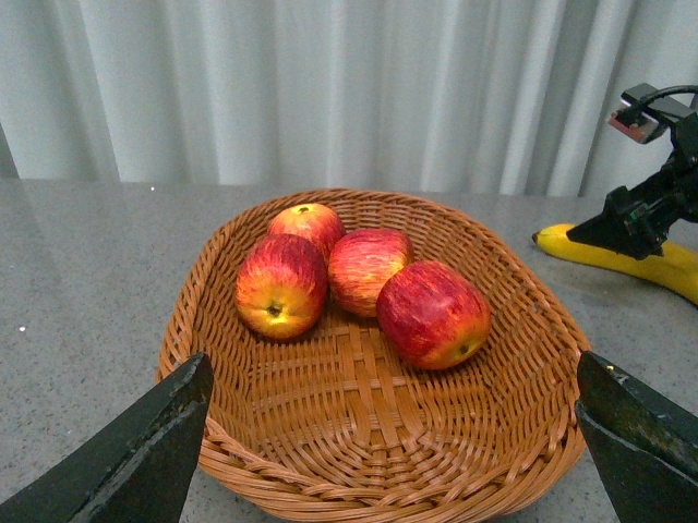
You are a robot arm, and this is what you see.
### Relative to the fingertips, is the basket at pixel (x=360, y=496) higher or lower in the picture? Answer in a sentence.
The basket at pixel (x=360, y=496) is lower in the picture.

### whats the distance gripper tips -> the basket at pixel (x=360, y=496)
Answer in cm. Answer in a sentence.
From the end effector fingertips to the basket at pixel (x=360, y=496) it is 8.1 centimeters.

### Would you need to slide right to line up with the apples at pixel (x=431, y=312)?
Yes.

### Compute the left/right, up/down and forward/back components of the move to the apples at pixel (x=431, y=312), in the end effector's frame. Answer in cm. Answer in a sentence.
Using the gripper's own axes, the move from the fingertips to the apples at pixel (x=431, y=312) is 4.1 centimeters right, 8.6 centimeters down and 13.8 centimeters forward.

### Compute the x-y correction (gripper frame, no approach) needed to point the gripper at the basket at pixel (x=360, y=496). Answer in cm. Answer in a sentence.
The sideways and vertical offset from the gripper's axis to the basket at pixel (x=360, y=496) is 0.5 centimeters left and 8.0 centimeters down.

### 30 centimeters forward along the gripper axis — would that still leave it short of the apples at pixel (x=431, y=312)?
No.

